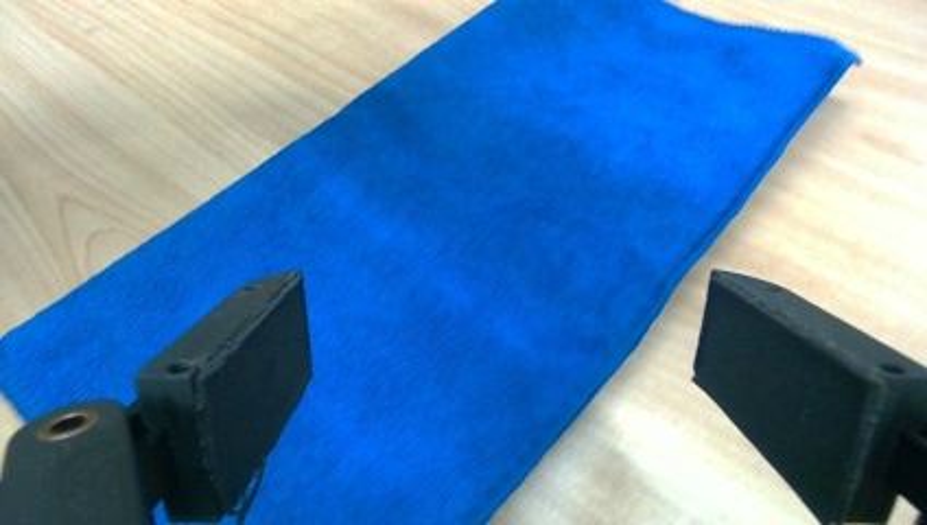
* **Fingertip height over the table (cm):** 4.6
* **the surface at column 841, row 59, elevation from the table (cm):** 1.7
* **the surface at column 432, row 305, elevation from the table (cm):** 0.0
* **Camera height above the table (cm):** 14.5
